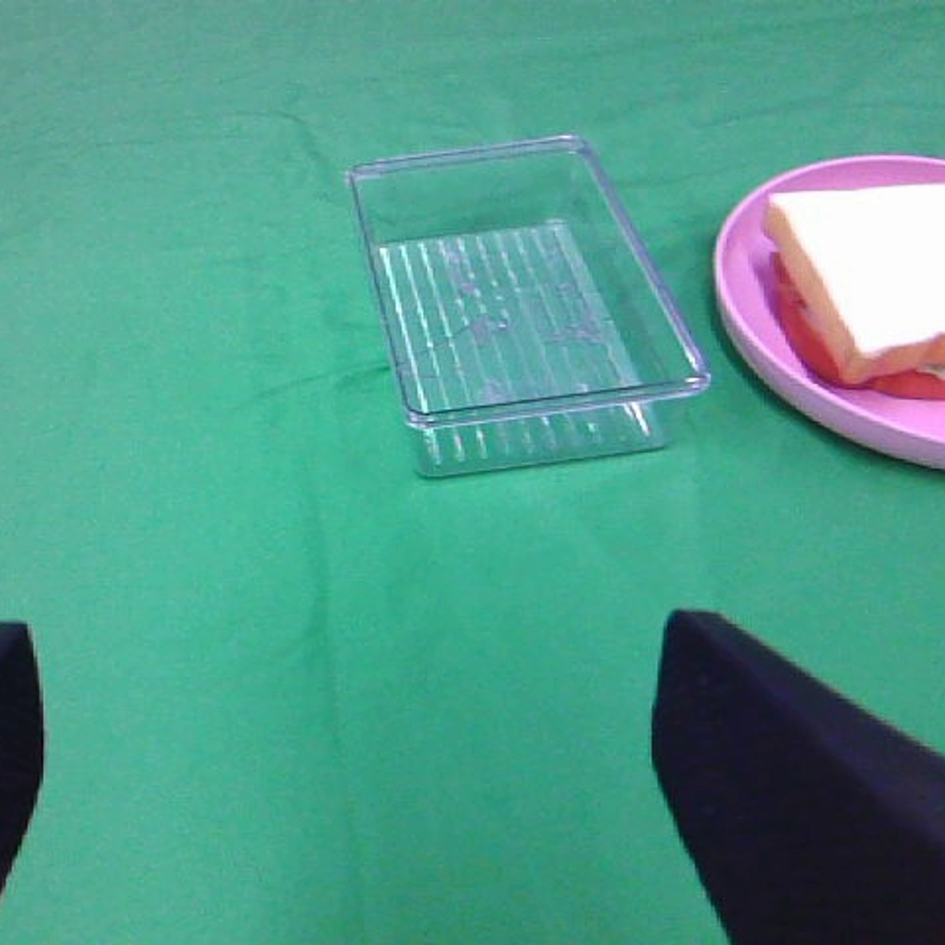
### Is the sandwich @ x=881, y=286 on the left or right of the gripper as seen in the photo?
right

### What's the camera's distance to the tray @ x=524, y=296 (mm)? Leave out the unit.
524

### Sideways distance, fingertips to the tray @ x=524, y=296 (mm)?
right 103

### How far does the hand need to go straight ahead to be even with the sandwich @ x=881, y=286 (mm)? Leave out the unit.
340

